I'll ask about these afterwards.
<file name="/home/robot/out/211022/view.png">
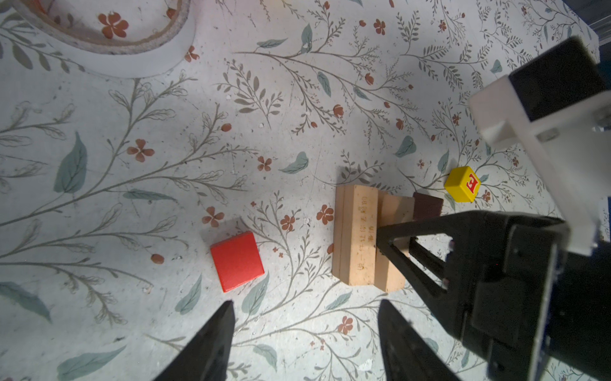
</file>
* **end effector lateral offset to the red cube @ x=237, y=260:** left by 1.8 inches
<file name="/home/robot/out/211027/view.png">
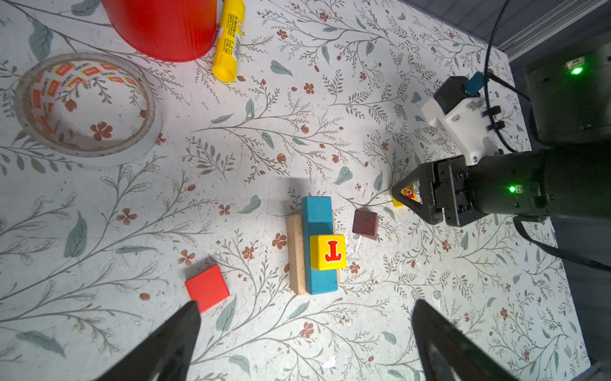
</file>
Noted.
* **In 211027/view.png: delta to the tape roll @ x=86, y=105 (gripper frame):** left by 7.9 inches, then up by 2.5 inches, then forward by 6.0 inches
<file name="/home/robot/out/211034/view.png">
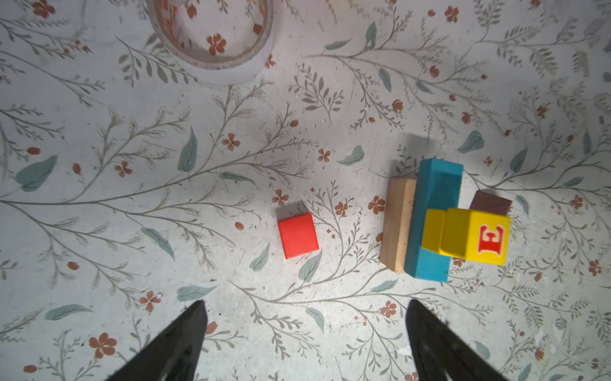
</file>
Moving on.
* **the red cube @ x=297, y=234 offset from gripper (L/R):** left by 0.2 inches
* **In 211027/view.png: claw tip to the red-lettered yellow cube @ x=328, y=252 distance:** 4.1 inches
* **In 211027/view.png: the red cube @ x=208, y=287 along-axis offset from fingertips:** 3.1 inches
